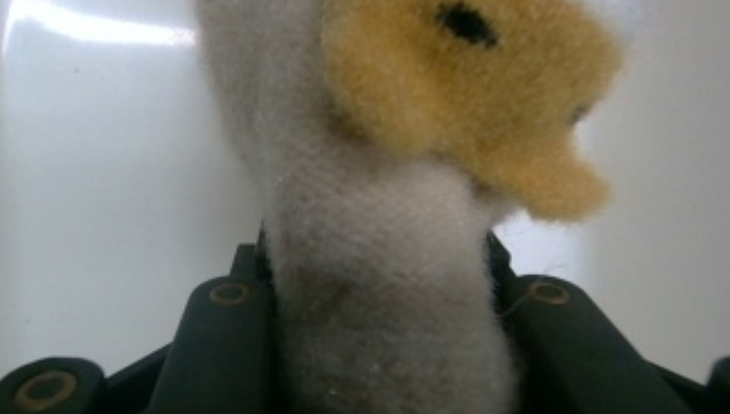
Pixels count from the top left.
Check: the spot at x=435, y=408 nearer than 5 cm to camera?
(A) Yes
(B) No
(B)
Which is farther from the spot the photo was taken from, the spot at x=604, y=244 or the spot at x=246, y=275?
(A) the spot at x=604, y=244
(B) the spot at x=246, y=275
(A)
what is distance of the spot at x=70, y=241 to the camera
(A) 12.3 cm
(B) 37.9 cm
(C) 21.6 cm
(A)
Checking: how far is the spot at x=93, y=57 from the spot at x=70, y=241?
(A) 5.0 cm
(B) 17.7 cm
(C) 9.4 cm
(A)
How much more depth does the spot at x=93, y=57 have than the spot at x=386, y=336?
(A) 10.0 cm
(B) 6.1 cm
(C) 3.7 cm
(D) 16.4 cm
(B)
